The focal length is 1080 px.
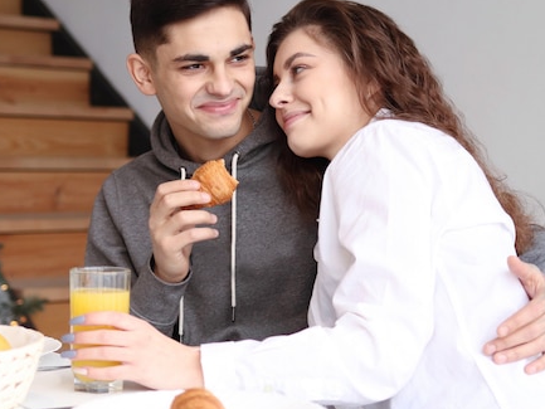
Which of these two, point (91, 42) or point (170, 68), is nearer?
point (170, 68)

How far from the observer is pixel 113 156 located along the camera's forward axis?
460 centimetres

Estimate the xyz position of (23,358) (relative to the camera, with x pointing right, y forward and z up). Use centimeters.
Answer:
(-27, 121, -17)

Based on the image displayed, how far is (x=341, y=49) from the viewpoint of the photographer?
5.73 feet

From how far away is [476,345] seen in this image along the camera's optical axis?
1386 mm

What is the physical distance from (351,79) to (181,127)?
46cm

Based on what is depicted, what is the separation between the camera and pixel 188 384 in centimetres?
131

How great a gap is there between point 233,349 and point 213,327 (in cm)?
69

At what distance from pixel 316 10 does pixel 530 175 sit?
1.09 meters

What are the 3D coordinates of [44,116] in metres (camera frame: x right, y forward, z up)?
(-0.94, 4.50, 0.36)

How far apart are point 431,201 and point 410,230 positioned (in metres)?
0.07

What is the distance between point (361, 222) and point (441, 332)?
176mm

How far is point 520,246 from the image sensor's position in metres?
1.68

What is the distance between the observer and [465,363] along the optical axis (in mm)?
1363

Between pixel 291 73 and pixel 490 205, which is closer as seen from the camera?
pixel 490 205

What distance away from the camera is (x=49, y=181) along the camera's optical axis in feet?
14.0

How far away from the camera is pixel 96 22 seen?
15.5ft

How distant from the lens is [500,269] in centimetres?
143

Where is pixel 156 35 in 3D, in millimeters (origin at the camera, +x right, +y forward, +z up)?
(-214, 2005, 311)

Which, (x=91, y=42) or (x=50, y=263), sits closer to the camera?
(x=50, y=263)

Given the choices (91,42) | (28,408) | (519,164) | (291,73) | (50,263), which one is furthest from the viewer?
(91,42)

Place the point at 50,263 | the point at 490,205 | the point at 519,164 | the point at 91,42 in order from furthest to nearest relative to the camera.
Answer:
1. the point at 91,42
2. the point at 50,263
3. the point at 519,164
4. the point at 490,205

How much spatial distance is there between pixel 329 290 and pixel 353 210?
20 centimetres
